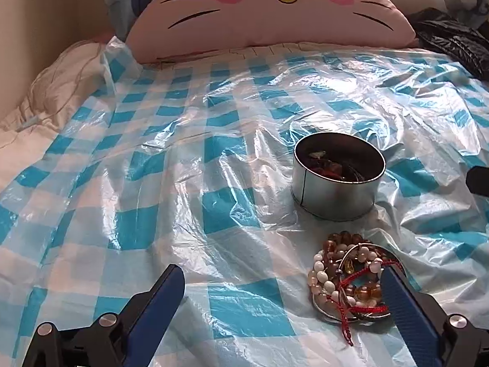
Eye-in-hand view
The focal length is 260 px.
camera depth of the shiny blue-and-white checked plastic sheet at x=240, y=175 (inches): 11.3
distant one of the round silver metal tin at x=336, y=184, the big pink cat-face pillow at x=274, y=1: big pink cat-face pillow
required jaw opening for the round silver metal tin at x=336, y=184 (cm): 8.8
